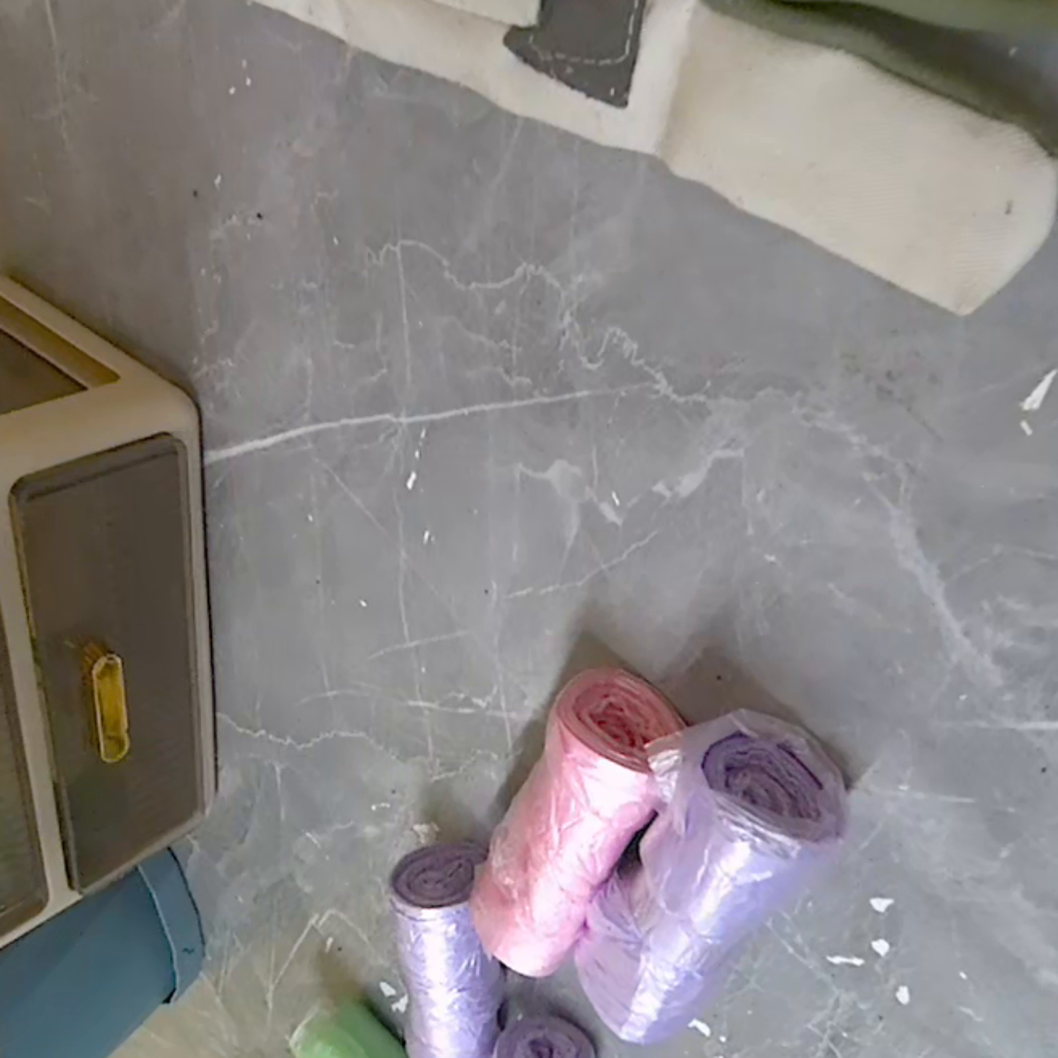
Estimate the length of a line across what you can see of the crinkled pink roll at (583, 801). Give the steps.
True span ≈ 9.6 cm
Opposite edges: (508, 965), (640, 679)
Span in the image = √((640 − 508)² + (965 − 679)²) = 315 px
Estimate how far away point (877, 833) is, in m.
0.273
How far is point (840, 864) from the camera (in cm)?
28.4
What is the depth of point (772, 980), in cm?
31.6
